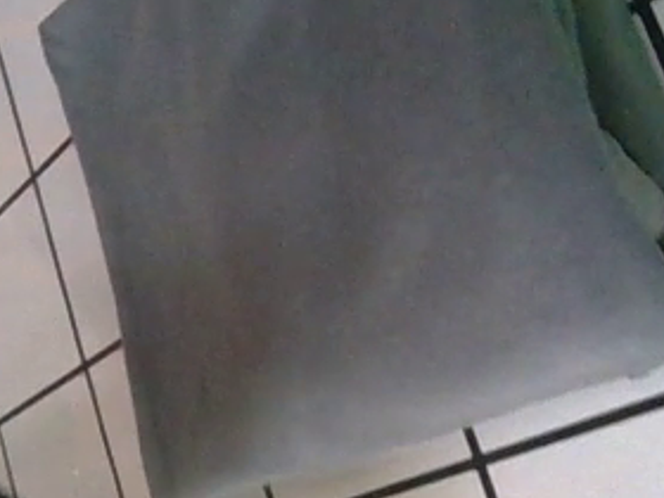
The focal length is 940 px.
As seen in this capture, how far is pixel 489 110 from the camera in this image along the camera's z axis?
0.24m

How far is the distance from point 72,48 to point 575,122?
24.2 cm

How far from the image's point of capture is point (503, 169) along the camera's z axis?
24.0 centimetres

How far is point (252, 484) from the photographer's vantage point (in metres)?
0.34

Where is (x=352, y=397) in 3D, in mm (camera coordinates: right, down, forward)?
(6, 46, 285)

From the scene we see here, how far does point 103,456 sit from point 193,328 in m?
0.13

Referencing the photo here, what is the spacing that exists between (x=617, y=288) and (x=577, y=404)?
0.185 ft

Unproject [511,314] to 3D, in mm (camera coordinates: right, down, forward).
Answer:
(46, 17, 243)

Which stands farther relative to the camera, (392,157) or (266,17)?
(266,17)

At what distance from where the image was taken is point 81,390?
17.50 inches

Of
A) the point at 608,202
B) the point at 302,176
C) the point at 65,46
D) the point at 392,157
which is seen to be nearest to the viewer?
the point at 608,202

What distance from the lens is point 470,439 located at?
0.963 feet

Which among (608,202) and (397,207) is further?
(397,207)

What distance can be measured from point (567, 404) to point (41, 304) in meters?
0.29

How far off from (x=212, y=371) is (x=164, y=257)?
50mm

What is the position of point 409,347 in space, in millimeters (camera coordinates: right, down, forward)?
(22, 28, 267)

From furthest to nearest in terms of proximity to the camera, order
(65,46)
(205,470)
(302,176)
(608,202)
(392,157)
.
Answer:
(65,46) → (205,470) → (302,176) → (392,157) → (608,202)

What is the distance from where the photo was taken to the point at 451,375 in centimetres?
26.0

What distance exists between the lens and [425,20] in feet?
0.83

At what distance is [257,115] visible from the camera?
305mm

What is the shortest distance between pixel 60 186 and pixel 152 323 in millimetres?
123

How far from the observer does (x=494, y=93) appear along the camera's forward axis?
23.9 centimetres
